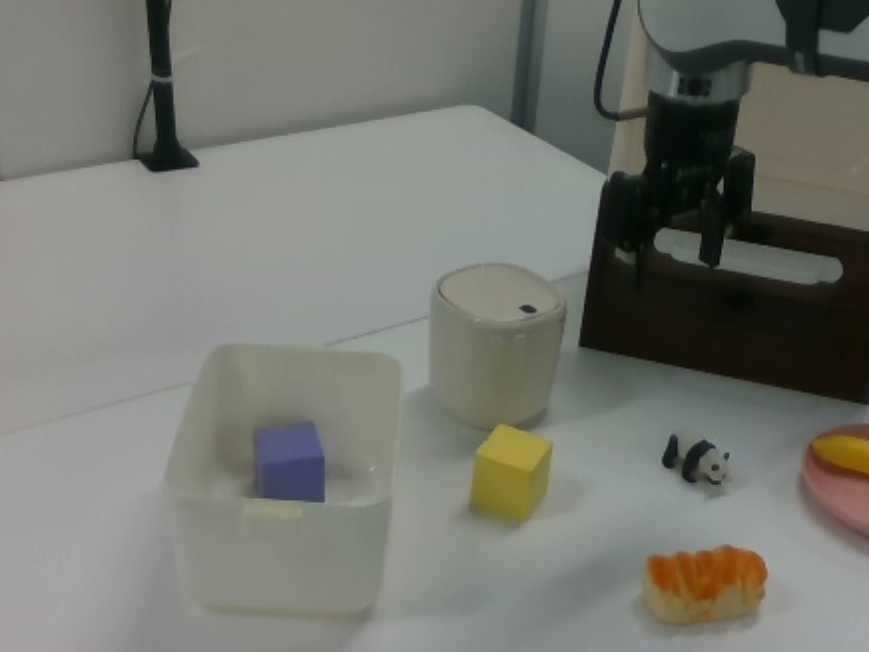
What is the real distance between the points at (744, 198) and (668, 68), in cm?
16.7
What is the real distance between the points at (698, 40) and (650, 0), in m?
0.045
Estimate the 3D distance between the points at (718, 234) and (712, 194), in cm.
5.4
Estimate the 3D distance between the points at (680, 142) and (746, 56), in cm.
19.2
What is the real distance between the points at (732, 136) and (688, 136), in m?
0.043
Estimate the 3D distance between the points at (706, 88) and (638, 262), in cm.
15.9
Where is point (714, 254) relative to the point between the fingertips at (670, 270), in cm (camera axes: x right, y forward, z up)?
4.1, 1.2, 1.6
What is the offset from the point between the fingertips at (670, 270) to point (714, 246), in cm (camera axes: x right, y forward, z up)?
4.1, 0.9, 2.2
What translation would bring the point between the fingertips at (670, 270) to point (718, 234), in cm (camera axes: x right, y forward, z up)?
4.3, 0.0, 3.2
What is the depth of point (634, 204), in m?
0.999
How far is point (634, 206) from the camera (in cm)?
100.0
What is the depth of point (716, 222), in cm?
108.1
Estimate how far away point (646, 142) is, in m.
1.008
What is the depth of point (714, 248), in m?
1.091
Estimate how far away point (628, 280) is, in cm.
104.7
